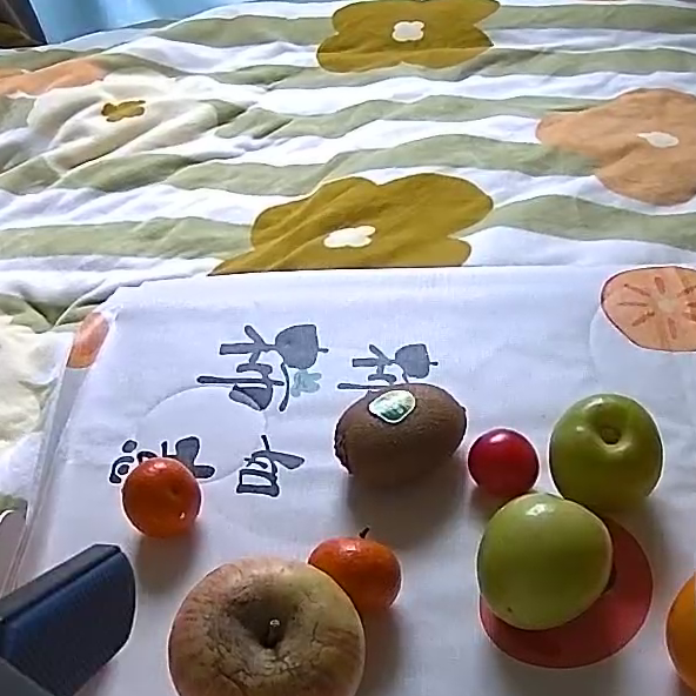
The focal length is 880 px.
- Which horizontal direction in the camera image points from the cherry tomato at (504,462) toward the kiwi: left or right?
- left
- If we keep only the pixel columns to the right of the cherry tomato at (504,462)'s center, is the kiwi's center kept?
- no
